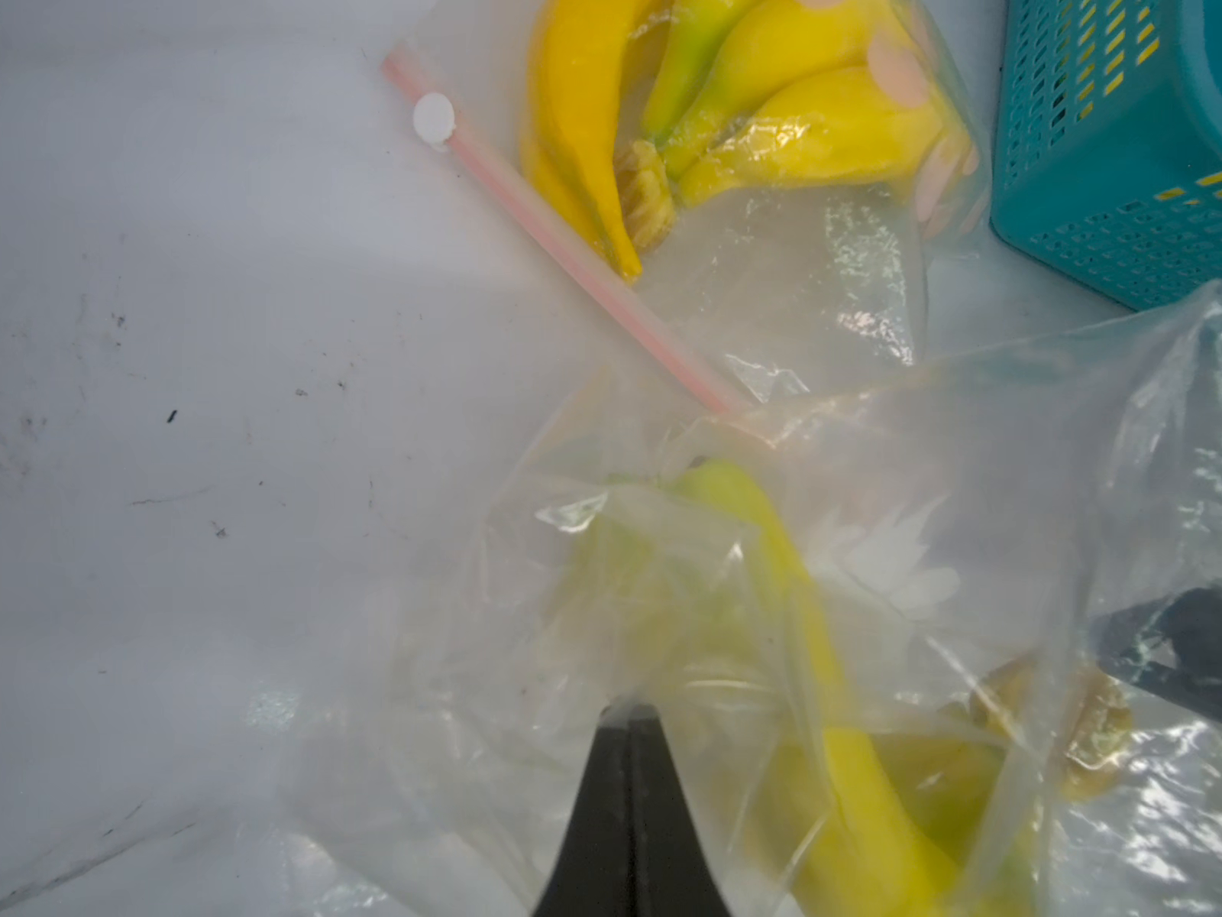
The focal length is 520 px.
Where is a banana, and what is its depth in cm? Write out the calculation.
Position in the image: (832, 131)
Edge pixels: (723, 142), (948, 114)
Size in pixels = √((948 − 723)² + (142 − 114)²) = 227 px
Actual size ≈ 7.4 cm
Depth = focal length × actual size / size in pixels = 520 × 7.4 / 227 = 17.0 cm
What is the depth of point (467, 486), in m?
0.186
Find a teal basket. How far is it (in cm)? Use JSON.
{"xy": [1149, 199], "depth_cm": 22.0}
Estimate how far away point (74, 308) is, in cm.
16.4
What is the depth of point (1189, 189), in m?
0.206
